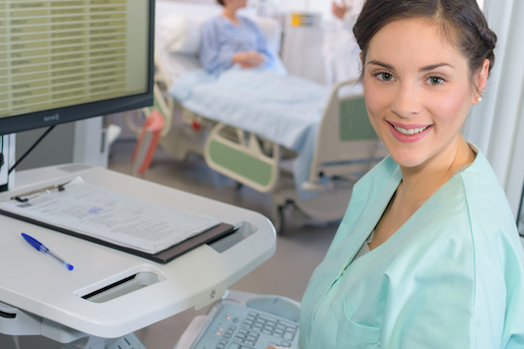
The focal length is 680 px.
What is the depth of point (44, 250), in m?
1.170
